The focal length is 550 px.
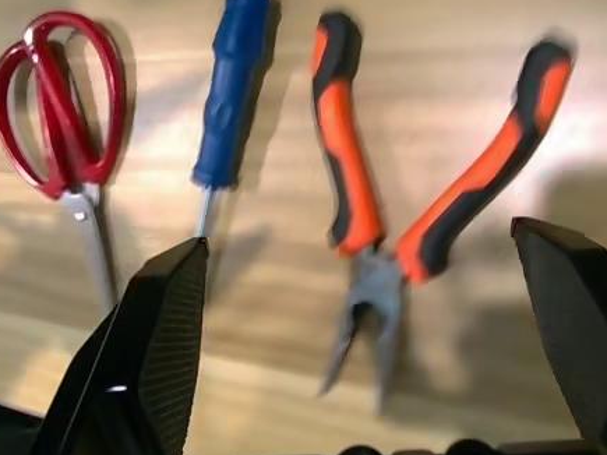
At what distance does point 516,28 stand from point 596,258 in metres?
0.134

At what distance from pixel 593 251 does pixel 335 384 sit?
164 millimetres

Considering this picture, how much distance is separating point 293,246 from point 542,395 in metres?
0.119

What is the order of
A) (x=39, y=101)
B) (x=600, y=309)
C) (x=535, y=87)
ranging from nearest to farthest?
(x=600, y=309) → (x=535, y=87) → (x=39, y=101)

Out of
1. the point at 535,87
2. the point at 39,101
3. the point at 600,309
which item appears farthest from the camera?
the point at 39,101

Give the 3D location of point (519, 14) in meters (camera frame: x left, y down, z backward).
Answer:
(-0.081, -0.079, -0.198)

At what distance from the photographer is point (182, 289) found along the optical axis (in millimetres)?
110

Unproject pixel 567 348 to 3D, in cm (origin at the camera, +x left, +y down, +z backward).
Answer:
(-4.8, 2.2, -9.8)

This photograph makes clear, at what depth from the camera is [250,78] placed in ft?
0.779

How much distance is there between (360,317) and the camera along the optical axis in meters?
0.237

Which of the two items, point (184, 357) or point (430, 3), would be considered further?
point (430, 3)

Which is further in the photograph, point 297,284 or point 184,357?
point 297,284

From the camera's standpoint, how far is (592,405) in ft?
0.288

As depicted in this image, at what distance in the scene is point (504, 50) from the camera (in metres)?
0.202

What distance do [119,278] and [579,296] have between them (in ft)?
0.812

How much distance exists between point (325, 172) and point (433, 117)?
0.051 metres

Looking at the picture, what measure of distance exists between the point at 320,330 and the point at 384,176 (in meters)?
0.074

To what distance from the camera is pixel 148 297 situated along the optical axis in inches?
3.92

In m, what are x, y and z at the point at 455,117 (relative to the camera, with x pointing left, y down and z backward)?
(-0.060, -0.043, -0.212)

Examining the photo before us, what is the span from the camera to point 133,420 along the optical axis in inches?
3.30

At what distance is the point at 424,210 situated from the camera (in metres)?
0.220

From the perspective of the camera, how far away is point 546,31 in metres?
0.195

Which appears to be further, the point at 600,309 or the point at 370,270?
the point at 370,270
